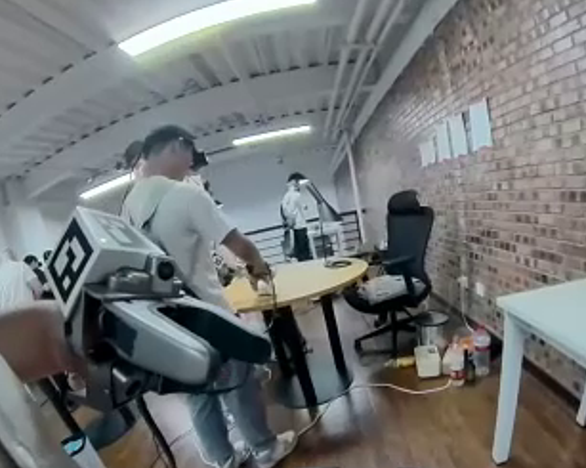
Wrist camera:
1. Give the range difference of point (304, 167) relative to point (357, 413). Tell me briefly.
12.4 ft more distance.
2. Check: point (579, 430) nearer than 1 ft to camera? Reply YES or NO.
NO
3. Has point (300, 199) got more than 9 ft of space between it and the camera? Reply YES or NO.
YES
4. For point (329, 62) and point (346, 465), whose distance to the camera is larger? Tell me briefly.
point (329, 62)
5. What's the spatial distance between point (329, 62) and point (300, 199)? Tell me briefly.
I get 7.3 ft.
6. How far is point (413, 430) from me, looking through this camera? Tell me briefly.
Its depth is about 3.6 ft.
